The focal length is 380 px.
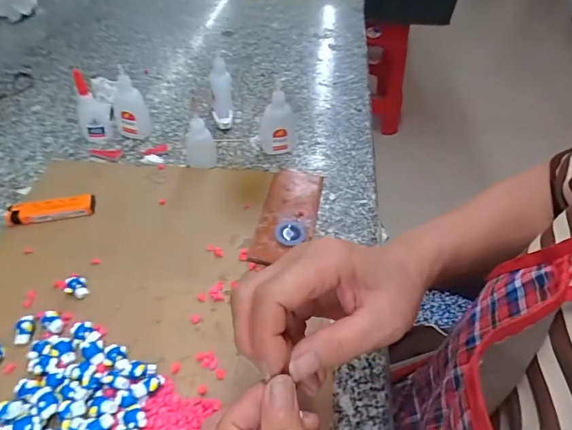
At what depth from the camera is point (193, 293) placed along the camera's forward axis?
343mm

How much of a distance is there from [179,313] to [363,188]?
9.93 inches

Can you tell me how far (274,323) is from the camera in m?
0.198

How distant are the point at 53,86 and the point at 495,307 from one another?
0.656m

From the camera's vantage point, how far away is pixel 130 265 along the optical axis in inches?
14.29

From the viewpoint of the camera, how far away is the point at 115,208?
414mm

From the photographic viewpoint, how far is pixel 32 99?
55.9 cm

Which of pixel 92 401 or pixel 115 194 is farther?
pixel 115 194

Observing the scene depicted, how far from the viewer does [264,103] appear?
1.894 ft

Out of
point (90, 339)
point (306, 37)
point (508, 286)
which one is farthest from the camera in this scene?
point (306, 37)

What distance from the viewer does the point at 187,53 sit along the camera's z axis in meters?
0.687

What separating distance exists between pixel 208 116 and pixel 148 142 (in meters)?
0.095

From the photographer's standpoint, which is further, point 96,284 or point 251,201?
point 251,201

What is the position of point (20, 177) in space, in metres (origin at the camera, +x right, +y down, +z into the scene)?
(-0.310, -0.044, 0.446)

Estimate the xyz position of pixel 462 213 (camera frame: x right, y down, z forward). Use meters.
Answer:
(0.144, -0.001, 0.312)

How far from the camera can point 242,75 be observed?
2.082 ft

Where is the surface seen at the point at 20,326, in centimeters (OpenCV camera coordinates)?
(-21.1, 8.9, 30.4)

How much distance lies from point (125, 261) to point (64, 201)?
0.333ft

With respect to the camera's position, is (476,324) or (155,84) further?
(155,84)

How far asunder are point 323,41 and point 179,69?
0.970 ft

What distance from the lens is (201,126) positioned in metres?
0.436

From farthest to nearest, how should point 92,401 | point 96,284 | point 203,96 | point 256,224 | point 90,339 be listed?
point 203,96 > point 256,224 > point 96,284 > point 90,339 > point 92,401

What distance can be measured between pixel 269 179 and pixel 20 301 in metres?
0.267
